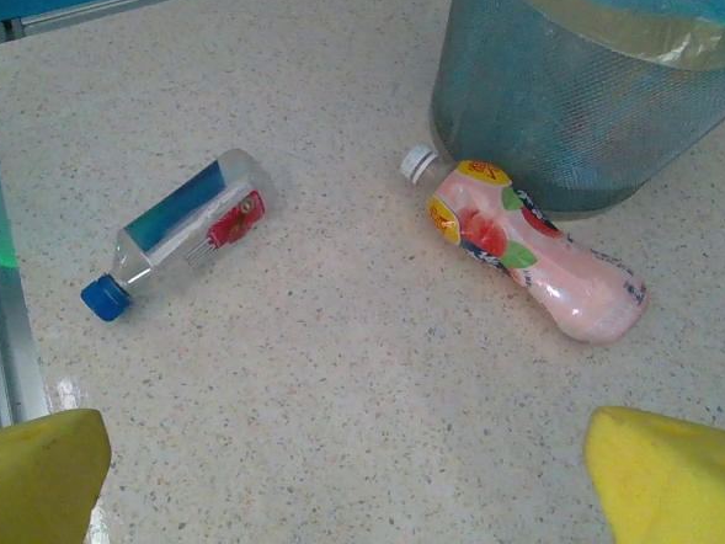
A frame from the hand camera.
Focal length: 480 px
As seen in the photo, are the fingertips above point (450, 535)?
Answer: yes
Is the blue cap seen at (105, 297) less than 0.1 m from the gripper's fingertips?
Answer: no
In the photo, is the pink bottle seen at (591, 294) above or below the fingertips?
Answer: above
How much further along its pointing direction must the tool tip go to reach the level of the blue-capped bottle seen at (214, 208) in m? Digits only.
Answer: 0.267
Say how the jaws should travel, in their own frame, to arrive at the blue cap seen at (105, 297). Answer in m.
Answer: 0.167 left, 0.105 down and 0.221 forward
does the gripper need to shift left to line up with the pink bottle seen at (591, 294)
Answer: no
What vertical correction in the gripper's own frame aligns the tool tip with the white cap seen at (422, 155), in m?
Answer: 0.029 down
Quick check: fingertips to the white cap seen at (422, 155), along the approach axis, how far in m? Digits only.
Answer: 0.315
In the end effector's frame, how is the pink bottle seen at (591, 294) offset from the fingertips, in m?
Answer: 0.176 right, 0.103 down and 0.222 forward
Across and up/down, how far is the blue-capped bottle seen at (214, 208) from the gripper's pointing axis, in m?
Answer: 0.094 left and 0.056 down
